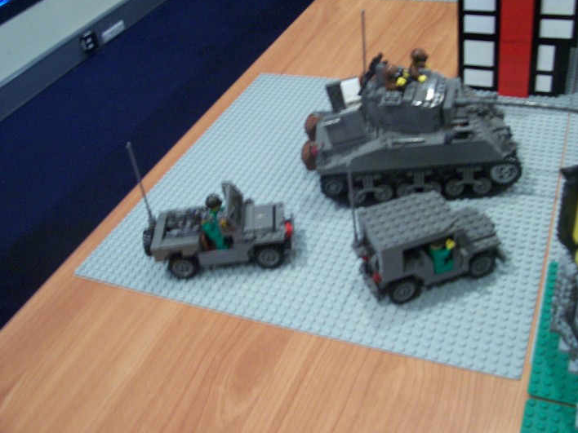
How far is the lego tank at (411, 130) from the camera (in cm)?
59.6
